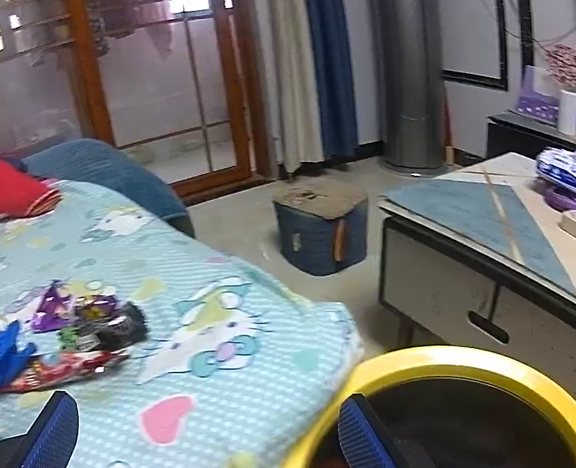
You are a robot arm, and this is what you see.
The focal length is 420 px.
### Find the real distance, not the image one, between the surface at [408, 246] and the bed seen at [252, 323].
63 cm.

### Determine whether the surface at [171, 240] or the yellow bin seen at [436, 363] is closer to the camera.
The yellow bin seen at [436, 363].

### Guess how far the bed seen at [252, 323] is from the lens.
31 cm.

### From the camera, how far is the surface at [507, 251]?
69 cm.

